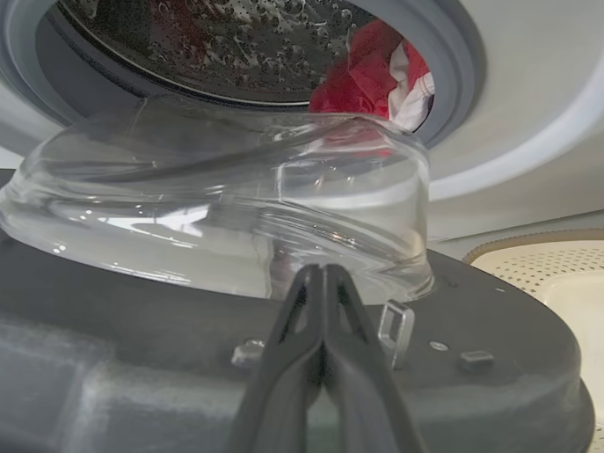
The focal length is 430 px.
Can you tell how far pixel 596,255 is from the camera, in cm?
~39.2 cm
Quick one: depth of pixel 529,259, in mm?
~435 mm
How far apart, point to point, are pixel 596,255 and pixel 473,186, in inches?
~5.9 in
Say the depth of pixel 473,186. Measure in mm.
~353 mm
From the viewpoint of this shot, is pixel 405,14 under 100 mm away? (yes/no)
no
